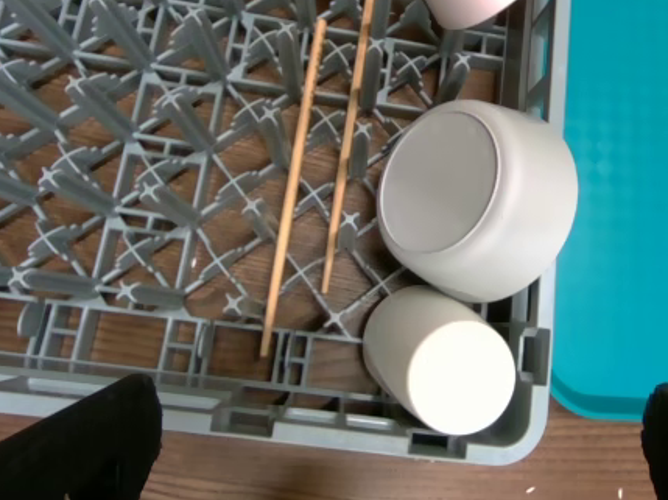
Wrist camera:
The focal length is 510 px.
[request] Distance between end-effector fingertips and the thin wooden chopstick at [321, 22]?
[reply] Approximately 32.8 cm.
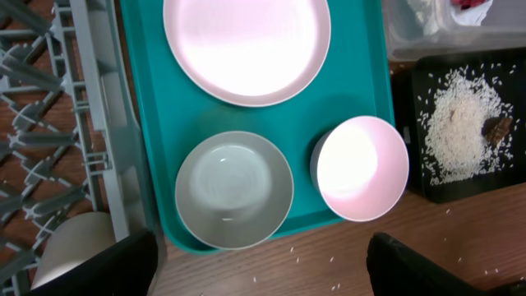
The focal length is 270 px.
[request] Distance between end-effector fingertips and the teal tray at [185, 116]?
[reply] Approximately 23.1 cm.
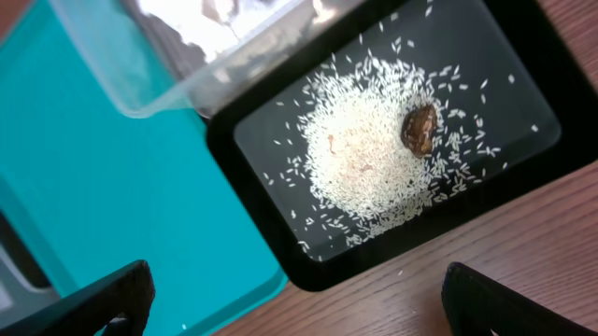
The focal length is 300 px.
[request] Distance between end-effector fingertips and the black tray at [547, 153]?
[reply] Approximately 25.6 cm.
